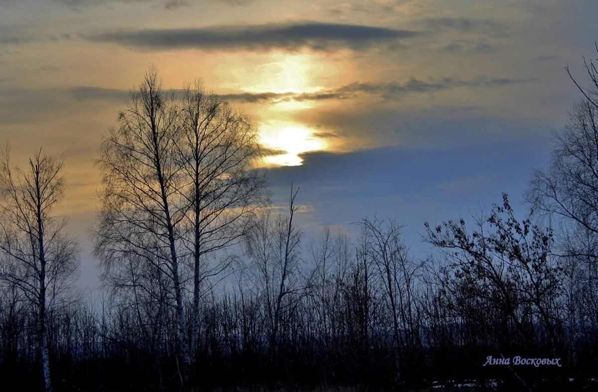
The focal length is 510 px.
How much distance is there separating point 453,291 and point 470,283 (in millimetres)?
1048

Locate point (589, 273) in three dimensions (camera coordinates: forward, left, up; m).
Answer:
(24.30, -13.72, -3.65)

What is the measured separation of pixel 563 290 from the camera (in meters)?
18.3

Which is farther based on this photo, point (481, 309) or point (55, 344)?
point (55, 344)

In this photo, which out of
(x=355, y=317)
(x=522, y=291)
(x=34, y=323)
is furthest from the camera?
(x=34, y=323)

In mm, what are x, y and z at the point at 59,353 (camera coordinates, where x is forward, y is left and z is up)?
(34625, 16139, -10592)

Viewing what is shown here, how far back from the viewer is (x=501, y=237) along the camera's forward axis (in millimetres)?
18828

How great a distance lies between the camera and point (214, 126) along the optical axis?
2716 cm

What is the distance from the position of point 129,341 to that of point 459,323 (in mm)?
14384

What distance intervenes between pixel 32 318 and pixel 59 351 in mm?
5285

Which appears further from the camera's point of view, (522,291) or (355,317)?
(355,317)

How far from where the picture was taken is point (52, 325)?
36625mm

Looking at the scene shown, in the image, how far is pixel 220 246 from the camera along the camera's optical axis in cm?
2588

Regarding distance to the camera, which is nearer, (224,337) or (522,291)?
(522,291)

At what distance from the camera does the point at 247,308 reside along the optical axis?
25172mm

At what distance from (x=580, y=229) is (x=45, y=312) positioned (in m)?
29.7

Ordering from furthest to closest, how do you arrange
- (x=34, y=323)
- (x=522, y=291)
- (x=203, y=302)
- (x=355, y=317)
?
(x=34, y=323) → (x=203, y=302) → (x=355, y=317) → (x=522, y=291)

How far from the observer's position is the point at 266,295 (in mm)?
37562

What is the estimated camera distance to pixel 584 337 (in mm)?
19344

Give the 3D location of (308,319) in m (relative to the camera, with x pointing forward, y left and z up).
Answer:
(31.12, -0.59, -7.44)

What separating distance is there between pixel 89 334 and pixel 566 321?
1181 inches

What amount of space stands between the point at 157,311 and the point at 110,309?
3.66 meters

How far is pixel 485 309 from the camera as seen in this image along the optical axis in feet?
61.9
